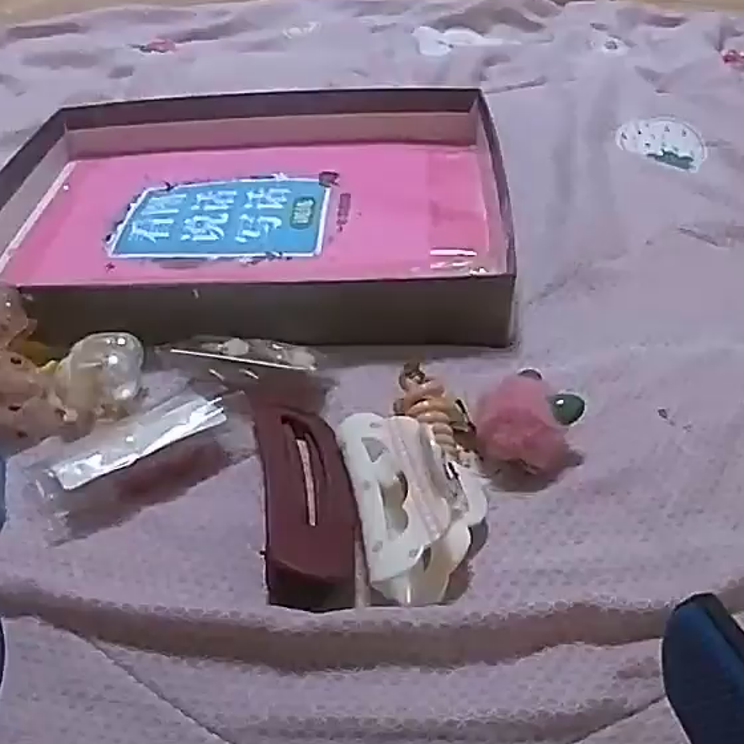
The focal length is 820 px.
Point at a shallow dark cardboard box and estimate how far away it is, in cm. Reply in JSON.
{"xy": [469, 308], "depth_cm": 36.4}
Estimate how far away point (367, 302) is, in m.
0.365
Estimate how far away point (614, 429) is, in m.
0.316
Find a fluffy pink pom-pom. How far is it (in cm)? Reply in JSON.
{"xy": [513, 421], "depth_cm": 29.8}
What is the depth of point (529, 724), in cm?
22.5
